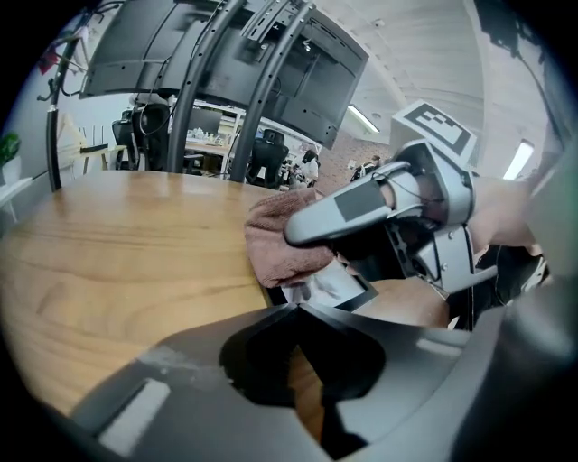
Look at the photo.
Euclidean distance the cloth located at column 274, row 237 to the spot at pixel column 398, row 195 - 10.0 centimeters
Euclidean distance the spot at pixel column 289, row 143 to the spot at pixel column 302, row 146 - 39.3 centimeters
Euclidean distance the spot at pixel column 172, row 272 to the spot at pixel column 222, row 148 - 204.5 centimeters
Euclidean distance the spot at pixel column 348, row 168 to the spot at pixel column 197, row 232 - 478.0 centimeters
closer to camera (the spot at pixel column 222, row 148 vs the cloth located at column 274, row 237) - the cloth located at column 274, row 237
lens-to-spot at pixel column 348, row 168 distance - 396.7 centimeters
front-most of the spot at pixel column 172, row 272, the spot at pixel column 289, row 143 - the spot at pixel column 172, row 272
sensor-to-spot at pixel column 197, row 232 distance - 16.4 centimeters
